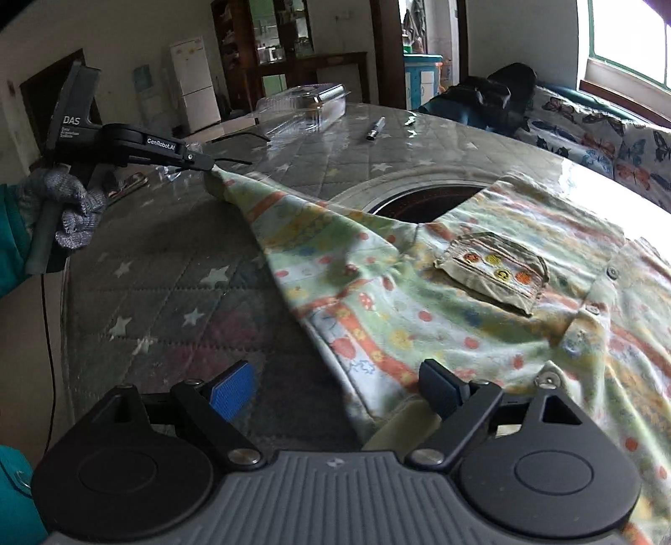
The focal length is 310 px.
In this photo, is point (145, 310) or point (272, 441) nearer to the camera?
point (272, 441)

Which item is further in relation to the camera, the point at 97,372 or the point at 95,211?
the point at 95,211

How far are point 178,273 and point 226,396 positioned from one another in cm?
18.7

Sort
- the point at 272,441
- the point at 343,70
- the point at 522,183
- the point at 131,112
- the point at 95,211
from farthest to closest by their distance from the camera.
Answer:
the point at 131,112 > the point at 343,70 > the point at 522,183 > the point at 95,211 > the point at 272,441

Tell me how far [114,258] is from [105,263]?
1.5cm

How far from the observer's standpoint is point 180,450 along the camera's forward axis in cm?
5.3

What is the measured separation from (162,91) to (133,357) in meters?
4.809

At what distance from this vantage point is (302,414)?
5.97 inches

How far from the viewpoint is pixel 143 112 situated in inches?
129.17

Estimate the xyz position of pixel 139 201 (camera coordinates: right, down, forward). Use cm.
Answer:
(-30.6, -14.0, 39.9)

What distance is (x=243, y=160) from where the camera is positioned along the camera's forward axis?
0.437 m

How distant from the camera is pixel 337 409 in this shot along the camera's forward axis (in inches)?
6.00

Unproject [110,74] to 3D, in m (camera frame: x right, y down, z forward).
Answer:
(-3.182, -3.058, 2.679)

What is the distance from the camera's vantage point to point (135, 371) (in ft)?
0.587

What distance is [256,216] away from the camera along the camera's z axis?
26.9cm

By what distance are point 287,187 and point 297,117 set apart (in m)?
0.233

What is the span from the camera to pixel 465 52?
1.532 m

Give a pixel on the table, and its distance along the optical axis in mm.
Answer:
(168,302), 225 mm
